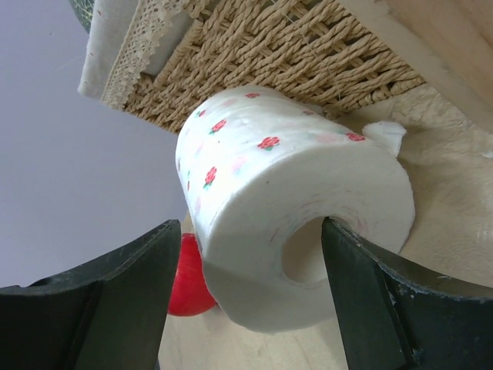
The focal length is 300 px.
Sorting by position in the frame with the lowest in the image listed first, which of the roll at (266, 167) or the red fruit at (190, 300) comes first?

the red fruit

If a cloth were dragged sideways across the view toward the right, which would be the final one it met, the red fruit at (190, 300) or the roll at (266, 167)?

the roll

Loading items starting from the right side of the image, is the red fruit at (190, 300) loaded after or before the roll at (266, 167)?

after

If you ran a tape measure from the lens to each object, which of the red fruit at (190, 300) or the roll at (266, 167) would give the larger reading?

the red fruit

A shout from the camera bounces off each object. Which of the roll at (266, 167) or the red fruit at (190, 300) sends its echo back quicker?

the roll

